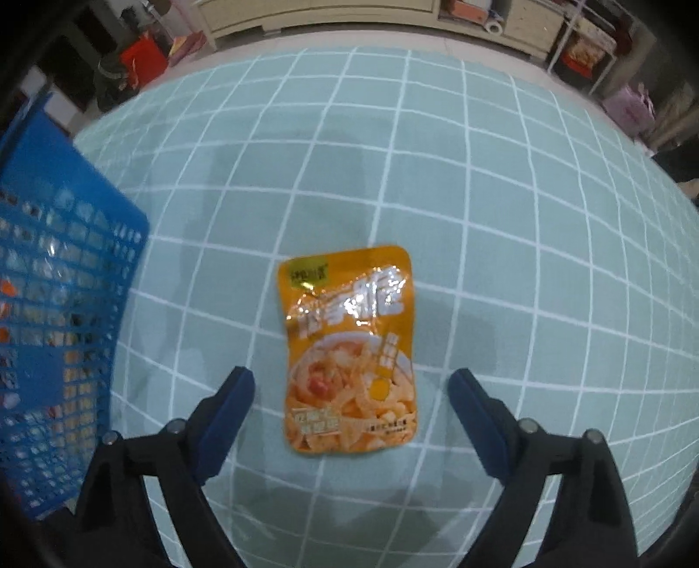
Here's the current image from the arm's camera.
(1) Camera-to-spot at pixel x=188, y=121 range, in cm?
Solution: About 12.7 cm.
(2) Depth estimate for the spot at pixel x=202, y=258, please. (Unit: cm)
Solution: 10.8 cm or so.
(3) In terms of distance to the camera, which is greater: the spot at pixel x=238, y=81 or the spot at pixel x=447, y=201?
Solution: The spot at pixel x=238, y=81 is farther.
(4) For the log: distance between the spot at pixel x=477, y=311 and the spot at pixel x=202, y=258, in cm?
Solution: Close to 12.2 cm.
